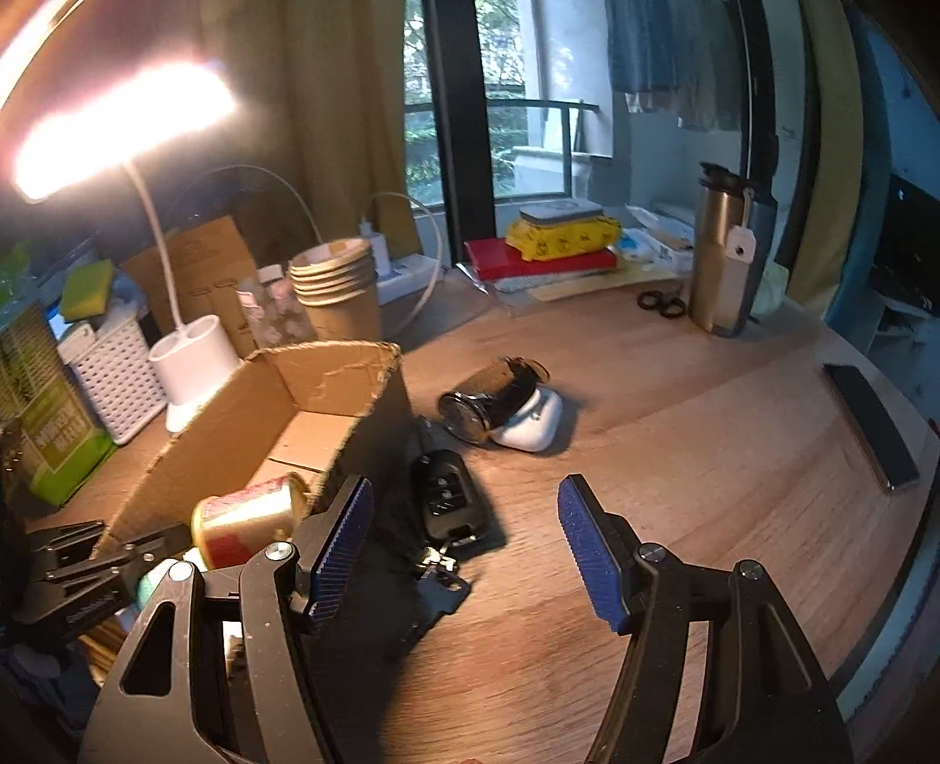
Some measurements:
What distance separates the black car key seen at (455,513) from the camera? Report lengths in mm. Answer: 189 millimetres
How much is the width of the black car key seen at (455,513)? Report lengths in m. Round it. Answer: 0.04 metres
